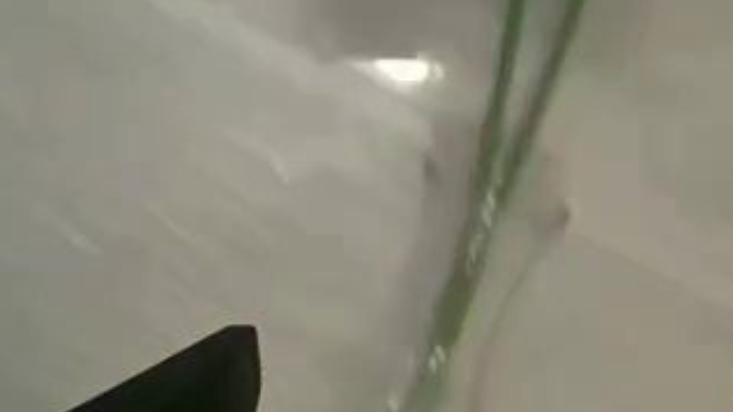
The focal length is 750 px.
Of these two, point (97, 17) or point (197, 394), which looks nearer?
point (197, 394)

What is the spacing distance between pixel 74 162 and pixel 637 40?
7.56 inches

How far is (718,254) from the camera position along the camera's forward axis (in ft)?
0.804

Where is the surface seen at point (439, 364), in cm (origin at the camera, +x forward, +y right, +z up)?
(27.8, 2.8, -6.0)

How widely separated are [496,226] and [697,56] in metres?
0.085

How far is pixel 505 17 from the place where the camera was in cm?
22.9

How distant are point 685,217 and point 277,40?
14.6 cm

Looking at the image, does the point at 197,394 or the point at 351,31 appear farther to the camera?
the point at 351,31

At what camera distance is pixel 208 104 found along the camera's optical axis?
25.5 cm

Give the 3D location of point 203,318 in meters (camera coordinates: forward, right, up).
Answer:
(0.285, -0.060, -0.042)

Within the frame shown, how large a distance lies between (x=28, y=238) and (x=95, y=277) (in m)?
0.027

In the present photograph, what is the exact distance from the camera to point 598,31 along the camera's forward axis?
22.6 cm

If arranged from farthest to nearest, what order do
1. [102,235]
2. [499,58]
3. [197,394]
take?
1. [102,235]
2. [499,58]
3. [197,394]

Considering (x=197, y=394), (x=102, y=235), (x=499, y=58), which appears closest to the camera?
(x=197, y=394)

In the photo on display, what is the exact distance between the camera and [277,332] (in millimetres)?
283

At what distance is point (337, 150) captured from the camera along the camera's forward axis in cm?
25.4

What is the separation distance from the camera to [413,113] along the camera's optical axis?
9.64 inches

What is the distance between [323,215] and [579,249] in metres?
0.090

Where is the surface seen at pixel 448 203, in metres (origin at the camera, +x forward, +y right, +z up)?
(0.254, 0.029, 0.001)

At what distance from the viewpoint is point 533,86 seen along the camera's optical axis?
0.771 feet

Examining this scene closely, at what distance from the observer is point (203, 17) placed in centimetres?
24.4

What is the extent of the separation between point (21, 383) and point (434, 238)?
0.178 m
